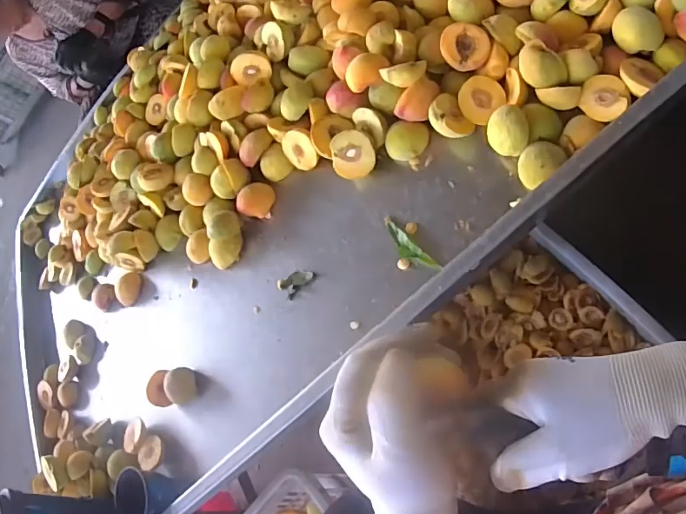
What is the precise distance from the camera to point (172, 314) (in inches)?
34.21

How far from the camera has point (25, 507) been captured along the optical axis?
24.44 inches

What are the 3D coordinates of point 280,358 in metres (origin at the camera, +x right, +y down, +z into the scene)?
(-0.083, 0.133, 0.695)

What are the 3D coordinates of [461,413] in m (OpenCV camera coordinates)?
(0.066, 0.088, 0.287)

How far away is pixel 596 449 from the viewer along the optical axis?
24.8 cm

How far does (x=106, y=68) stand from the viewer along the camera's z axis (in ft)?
4.66

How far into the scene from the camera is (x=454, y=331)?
0.78 meters

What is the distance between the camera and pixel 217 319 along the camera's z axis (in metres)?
0.80

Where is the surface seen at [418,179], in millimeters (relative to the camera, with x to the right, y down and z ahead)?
(94, -98, 666)

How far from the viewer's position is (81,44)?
1.32 meters

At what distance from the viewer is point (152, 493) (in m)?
0.69

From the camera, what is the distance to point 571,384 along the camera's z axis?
26.8 cm
